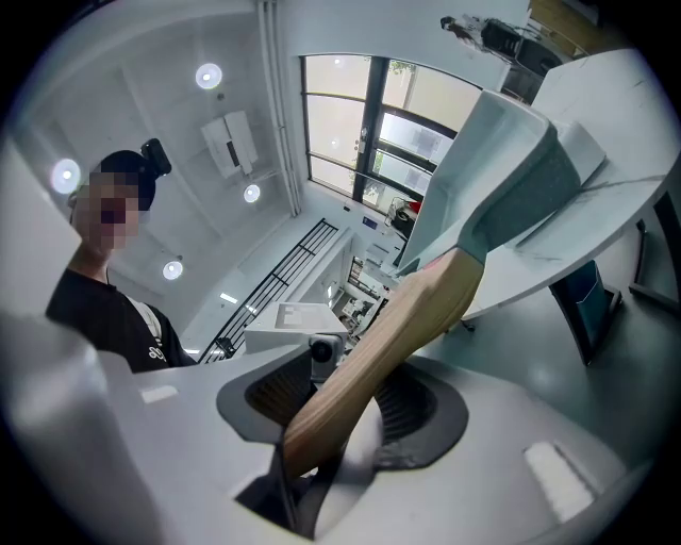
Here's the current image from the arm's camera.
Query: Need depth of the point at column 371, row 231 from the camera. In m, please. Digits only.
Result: 4.34
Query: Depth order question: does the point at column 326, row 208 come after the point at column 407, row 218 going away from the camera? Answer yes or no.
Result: Yes
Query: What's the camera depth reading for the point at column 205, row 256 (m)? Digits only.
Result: 3.85
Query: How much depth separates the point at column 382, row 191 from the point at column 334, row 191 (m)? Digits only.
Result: 0.71
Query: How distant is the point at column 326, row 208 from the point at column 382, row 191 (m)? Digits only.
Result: 1.81
